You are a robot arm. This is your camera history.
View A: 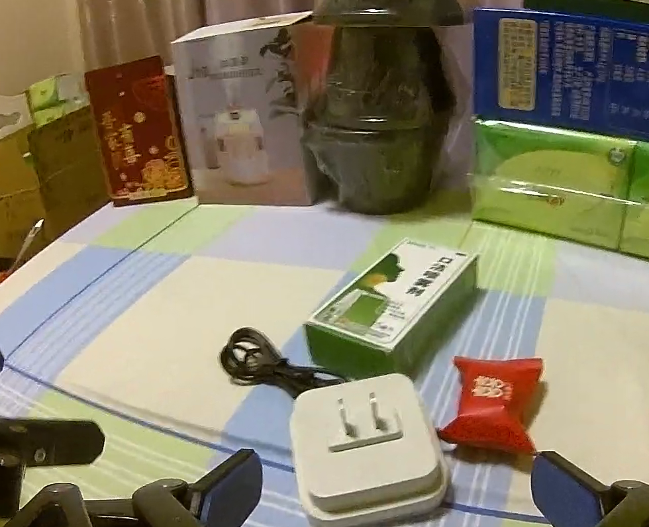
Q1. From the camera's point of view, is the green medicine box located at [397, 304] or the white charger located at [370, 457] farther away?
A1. the green medicine box

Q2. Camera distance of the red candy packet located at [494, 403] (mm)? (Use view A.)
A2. 205 millimetres

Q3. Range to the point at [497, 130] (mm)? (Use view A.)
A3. 368 millimetres

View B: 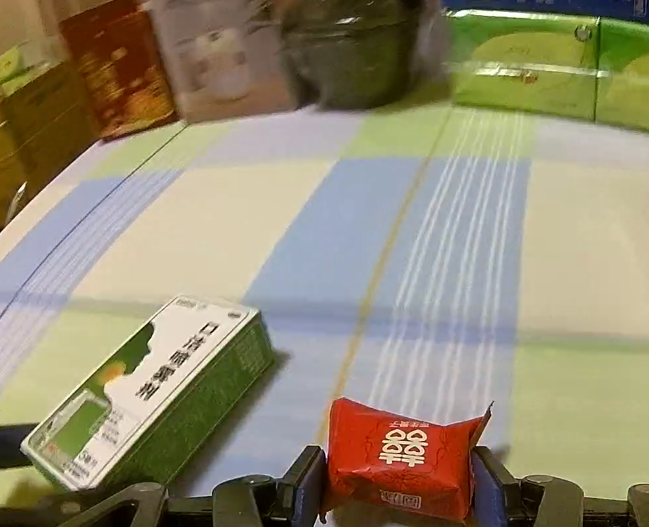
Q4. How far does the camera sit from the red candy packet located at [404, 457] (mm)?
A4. 121 millimetres

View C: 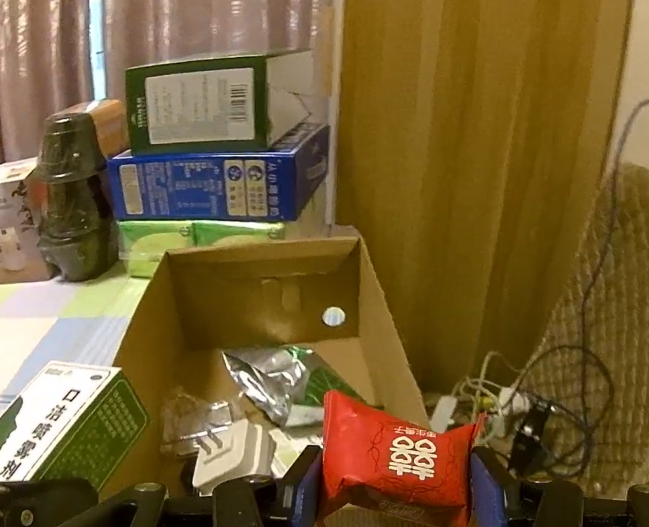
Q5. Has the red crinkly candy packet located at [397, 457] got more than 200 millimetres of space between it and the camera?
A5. no

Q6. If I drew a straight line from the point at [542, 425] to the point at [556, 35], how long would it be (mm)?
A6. 686 millimetres

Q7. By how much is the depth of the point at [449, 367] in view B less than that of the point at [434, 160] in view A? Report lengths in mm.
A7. 221 millimetres

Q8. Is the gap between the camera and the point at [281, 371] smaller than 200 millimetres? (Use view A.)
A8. no

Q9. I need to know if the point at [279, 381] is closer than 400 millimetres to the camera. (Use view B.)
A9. yes

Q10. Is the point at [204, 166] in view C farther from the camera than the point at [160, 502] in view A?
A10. yes

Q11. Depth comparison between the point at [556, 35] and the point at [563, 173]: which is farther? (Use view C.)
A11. the point at [563, 173]

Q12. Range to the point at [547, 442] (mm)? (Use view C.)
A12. 780 millimetres

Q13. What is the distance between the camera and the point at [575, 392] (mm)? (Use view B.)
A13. 180 millimetres

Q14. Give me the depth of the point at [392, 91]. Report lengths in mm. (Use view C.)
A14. 773 millimetres

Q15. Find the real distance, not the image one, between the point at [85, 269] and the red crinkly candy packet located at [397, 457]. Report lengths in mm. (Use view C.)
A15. 713 millimetres

